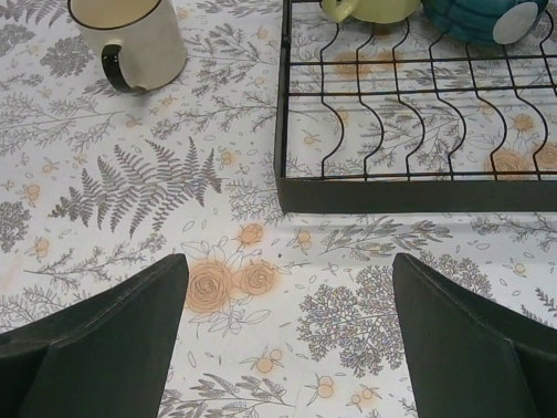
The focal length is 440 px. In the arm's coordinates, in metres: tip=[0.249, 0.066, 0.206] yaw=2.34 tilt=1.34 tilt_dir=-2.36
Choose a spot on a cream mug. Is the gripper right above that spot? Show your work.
Cream mug: at (121, 9)
Going straight down, the gripper lands at: (306, 353)
Offset right in the picture ≈ -0.173 m
Offset up in the picture ≈ 0.310 m
Picture right, in the arm's axes = (cos(yaw), sin(yaw)) = (cos(2.34), sin(2.34)) = (-0.696, 0.718)
Picture up, in the arm's axes = (-sin(yaw), cos(yaw)) = (-0.718, -0.696)
Move = offset right × picture right + offset up × picture up = -0.173 × (-0.696, 0.718) + 0.310 × (-0.718, -0.696) = (-0.102, -0.340) m
New position = tip + move = (0.249, 0.066) + (-0.102, -0.340) = (0.147, -0.274) m
Length of the move = √((-0.102)² + (-0.340)²) = 0.355 m
Lined up (within 0.02 m)? 0.355 ≥ 0.02, so no
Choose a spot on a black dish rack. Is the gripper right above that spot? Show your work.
Black dish rack: at (426, 98)
Going straight down, the gripper lands at: (306, 353)
Offset right in the picture ≈ 0.118 m
Offset up in the picture ≈ 0.231 m
Picture right, in the arm's axes = (cos(yaw), sin(yaw)) = (cos(2.34), sin(2.34)) = (-0.696, 0.718)
Picture up, in the arm's axes = (-sin(yaw), cos(yaw)) = (-0.718, -0.696)
Move = offset right × picture right + offset up × picture up = 0.118 × (-0.696, 0.718) + 0.231 × (-0.718, -0.696) = (-0.248, -0.076) m
New position = tip + move = (0.249, 0.066) + (-0.248, -0.076) = (0.001, -0.010) m
Length of the move = √((-0.248)² + (-0.076)²) = 0.259 m
Lined up (within 0.02 m)? 0.259 ≥ 0.02, so no
